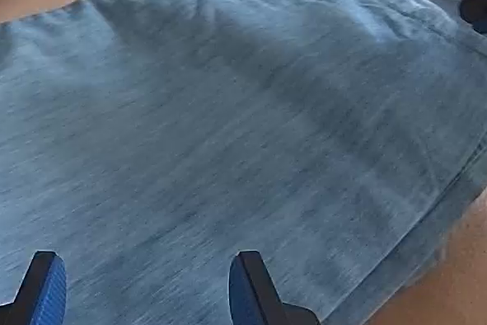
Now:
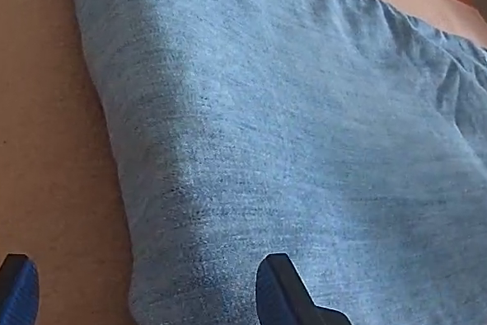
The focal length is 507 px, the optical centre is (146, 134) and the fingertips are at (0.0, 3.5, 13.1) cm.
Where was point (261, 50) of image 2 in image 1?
out of view
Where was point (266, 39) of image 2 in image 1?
out of view
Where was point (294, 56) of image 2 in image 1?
out of view
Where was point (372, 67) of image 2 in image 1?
[91, 77]
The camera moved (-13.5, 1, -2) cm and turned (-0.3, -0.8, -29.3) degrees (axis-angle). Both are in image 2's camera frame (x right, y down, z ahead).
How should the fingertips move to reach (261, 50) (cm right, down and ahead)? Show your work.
Match in image 1: out of view, so can't triangulate
Depth ~ 21.9 cm
Right of the camera ~ 5.1 cm
Down from the camera ~ -3.7 cm
From the fingertips = (right, down, depth) - fingertips = (5.1, -3.7, 21.9) - (0.0, 3.5, 13.1) = (5.1, -7.2, 8.8) cm
Is that point where the fingertips would close? no
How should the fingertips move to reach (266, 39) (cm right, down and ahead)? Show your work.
Match in image 1: out of view, so can't triangulate
Depth ~ 22.9 cm
Right of the camera ~ 5.6 cm
Down from the camera ~ -4.4 cm
From the fingertips = (right, down, depth) - fingertips = (5.6, -4.4, 22.9) - (0.0, 3.5, 13.1) = (5.6, -7.9, 9.8) cm
Is that point where the fingertips would close? no
